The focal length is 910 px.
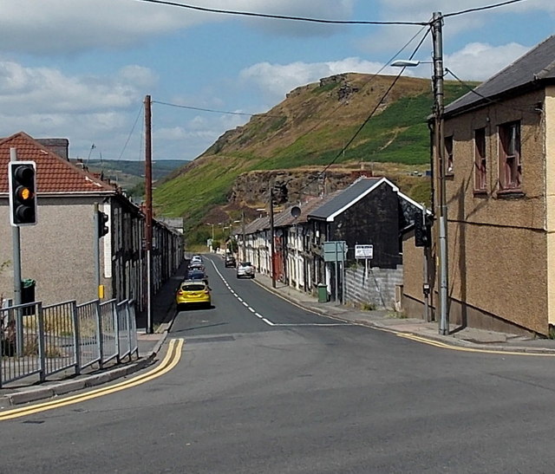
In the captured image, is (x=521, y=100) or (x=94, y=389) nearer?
(x=94, y=389)

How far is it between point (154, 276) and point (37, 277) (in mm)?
28843

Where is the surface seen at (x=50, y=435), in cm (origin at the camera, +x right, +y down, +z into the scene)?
(-242, 212, 968)

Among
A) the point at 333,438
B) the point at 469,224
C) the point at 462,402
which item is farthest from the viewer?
the point at 469,224

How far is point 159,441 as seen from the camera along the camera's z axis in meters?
9.21

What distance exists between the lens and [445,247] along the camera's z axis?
24.5 m

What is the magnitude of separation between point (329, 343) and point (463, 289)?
689 cm

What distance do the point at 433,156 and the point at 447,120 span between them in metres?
2.74

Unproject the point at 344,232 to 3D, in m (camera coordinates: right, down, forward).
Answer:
(3.94, -0.25, 53.28)

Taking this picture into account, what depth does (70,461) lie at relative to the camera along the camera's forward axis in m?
8.31

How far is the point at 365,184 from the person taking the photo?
5625 centimetres

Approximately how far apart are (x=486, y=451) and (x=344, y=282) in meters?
41.0

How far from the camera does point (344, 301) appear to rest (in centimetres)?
4938

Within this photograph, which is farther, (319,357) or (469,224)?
(469,224)

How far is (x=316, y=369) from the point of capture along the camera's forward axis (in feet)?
53.6

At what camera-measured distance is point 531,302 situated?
22.0 m

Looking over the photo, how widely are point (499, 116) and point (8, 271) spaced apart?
18.9 meters

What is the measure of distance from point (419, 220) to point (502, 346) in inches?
352

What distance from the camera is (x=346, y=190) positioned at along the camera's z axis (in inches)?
2391

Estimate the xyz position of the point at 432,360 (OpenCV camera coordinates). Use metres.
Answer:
(2.98, 2.39, 17.50)

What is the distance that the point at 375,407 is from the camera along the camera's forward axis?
11211 mm

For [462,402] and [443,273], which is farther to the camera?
[443,273]

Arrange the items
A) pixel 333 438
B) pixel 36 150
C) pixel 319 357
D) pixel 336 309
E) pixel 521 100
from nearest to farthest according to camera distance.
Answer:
pixel 333 438 → pixel 319 357 → pixel 521 100 → pixel 36 150 → pixel 336 309
